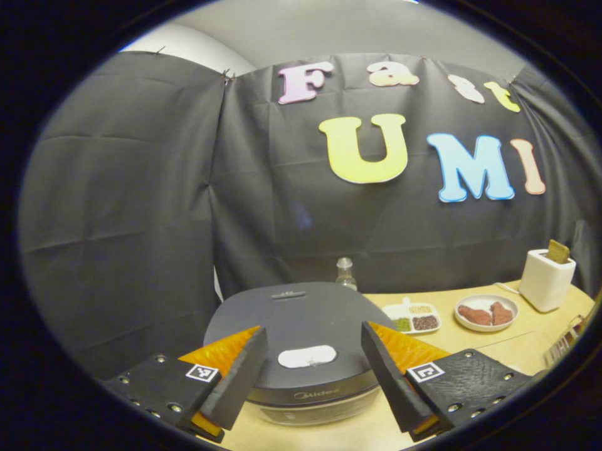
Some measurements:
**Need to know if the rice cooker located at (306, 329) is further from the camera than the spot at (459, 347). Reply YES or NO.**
NO.

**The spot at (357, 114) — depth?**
Roughly 69.0 cm from the viewpoint.

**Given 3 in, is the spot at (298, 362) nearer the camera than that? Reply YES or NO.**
NO.

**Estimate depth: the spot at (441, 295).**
The depth is 51.9 cm.

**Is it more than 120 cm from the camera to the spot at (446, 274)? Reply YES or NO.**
NO.

